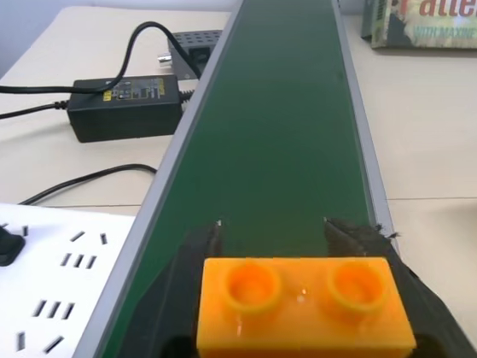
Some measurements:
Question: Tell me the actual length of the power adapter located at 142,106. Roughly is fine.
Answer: The longest visible dimension of the power adapter located at 142,106 is 9 cm.

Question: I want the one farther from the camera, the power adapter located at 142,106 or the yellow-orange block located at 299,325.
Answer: Of the power adapter located at 142,106 and the yellow-orange block located at 299,325, the camera is farther from the power adapter.

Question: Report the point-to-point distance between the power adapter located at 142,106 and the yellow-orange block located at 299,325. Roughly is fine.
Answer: Taking depth into account, the power adapter located at 142,106 and the yellow-orange block located at 299,325 are 26 cm apart.

